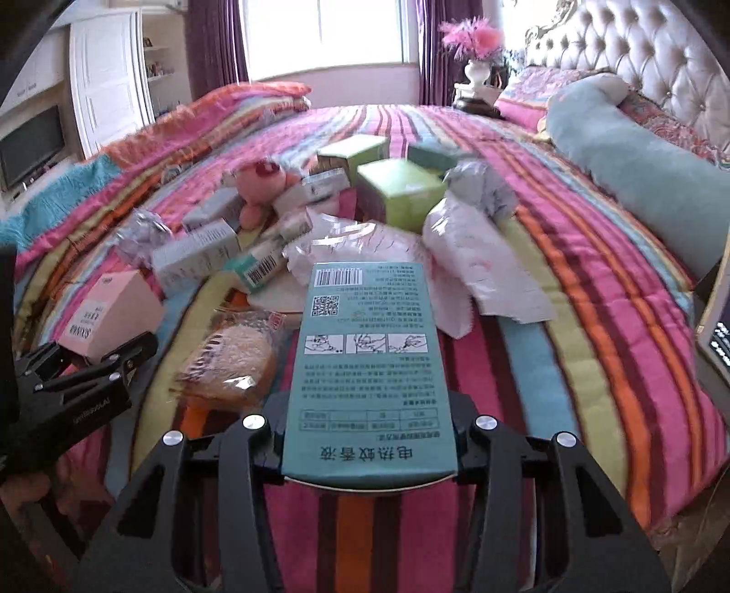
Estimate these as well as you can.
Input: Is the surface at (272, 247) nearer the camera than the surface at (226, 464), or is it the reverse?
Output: The nearer one is the surface at (226, 464).
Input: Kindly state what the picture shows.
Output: The picture shows a black gripper holding a teal box above a colourful striped bed on which various packages are scattered.
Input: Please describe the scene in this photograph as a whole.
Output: A bed with a brightly striped cover fills most of a bedroom, and an assortment of boxes, wrapped items and crumpled packaging lies upon it. In the foreground, a black gripper holds a teal box printed with Chinese text. A window with purple curtains and a tufted headboard can be seen in the background.
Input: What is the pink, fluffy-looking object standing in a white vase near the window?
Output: It appears to be an arrangement of pink flowers.
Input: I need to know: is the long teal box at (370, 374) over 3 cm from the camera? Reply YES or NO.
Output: YES
